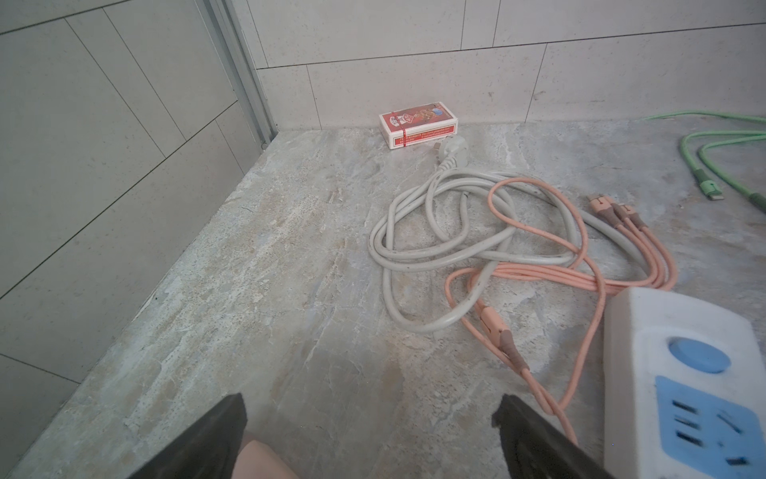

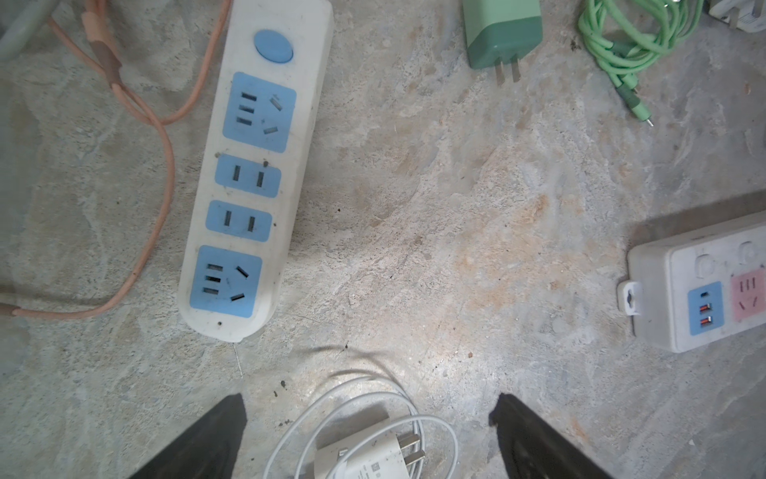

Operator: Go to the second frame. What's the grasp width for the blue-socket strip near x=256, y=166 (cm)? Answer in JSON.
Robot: {"answer_cm": 1.6}
